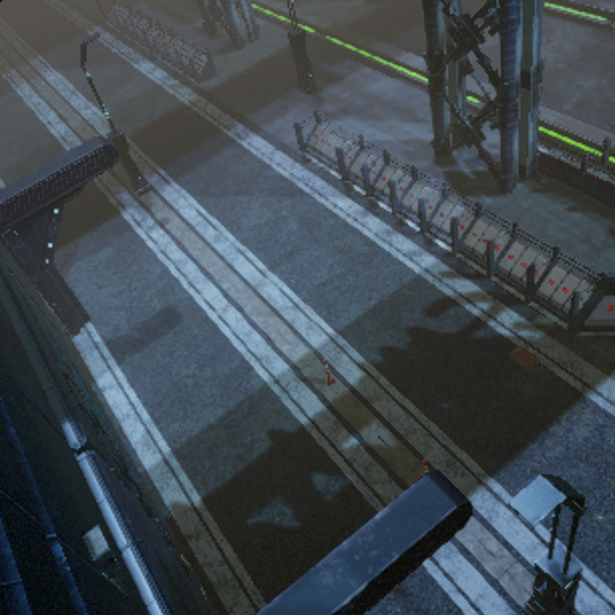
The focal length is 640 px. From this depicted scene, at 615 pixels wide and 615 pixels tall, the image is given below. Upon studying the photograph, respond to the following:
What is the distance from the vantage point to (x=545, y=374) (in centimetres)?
1492

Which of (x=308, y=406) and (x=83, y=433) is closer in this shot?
(x=83, y=433)

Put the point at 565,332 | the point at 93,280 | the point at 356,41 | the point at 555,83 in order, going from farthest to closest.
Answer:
1. the point at 356,41
2. the point at 555,83
3. the point at 93,280
4. the point at 565,332

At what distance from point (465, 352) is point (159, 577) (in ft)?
32.5

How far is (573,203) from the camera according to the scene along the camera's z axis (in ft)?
59.1

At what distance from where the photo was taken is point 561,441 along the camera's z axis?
45.6 ft

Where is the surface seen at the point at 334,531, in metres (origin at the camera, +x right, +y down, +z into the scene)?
(0.49, 4.49, 13.59)

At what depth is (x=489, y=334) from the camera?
15865 millimetres

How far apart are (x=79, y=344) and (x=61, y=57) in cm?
2024

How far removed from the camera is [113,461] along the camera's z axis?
10074mm

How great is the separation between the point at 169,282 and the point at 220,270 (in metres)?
1.59

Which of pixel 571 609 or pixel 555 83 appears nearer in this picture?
pixel 571 609

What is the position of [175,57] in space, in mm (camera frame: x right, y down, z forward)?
(-5987, -11358, 27814)

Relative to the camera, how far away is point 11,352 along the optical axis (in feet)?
28.4

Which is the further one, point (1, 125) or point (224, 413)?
point (1, 125)

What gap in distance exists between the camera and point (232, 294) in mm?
18331

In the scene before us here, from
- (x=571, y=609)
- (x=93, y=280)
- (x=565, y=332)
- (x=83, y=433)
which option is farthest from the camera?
(x=93, y=280)

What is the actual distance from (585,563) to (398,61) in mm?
19292

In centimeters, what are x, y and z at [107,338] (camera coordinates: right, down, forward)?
(-580, 83, 1822)

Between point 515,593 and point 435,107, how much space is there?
12809 mm

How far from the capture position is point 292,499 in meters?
14.2

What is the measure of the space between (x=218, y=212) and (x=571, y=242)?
10.6 m

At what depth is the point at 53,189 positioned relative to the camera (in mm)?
15586
